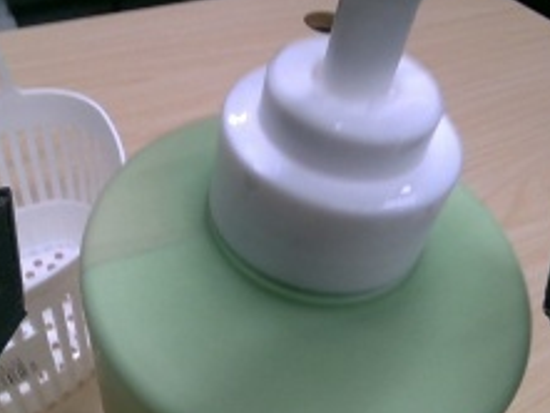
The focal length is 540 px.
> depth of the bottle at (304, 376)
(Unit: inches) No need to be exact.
3in
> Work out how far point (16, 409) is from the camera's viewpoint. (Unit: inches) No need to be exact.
9in
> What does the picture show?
It shows a close-up of a green pump bottle with a white top on a light wood-grain surface, next to a white plastic basket.
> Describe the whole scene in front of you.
A green bottle with a white pump top fills most of the view, seen from above at close range. Behind it on the left is a white plastic basket with slots and round holes, and both are on a light wood-grain surface. Dark objects poke in at the left and right edges.
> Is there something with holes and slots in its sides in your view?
Yes, a white plastic basket on the left has holes and slots in it.
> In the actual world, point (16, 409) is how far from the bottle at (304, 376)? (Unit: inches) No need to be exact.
8in
